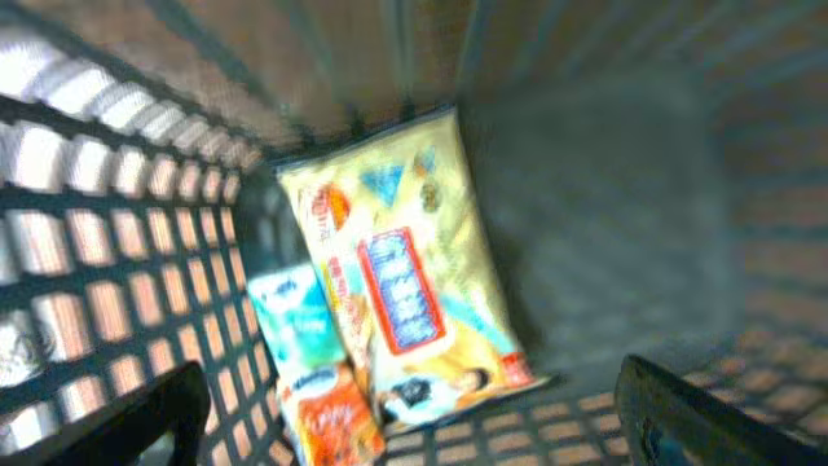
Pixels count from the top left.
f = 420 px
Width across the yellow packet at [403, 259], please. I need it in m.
It measures about 0.113m.
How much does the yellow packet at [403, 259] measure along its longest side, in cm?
It comes to about 18.8cm.
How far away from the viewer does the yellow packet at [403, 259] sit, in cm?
About 27.7cm from the camera.
